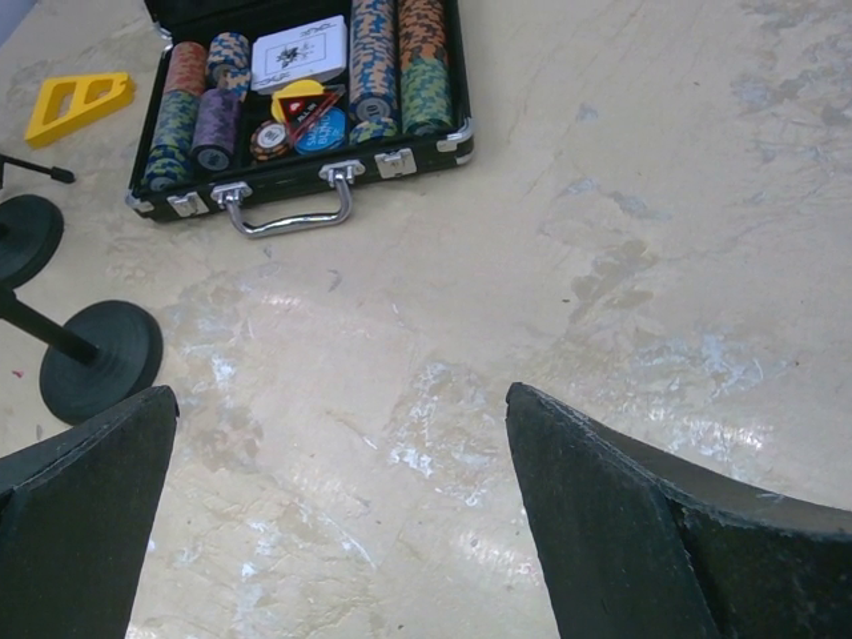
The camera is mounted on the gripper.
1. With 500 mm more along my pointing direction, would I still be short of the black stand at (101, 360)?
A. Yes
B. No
B
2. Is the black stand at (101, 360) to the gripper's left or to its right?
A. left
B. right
A
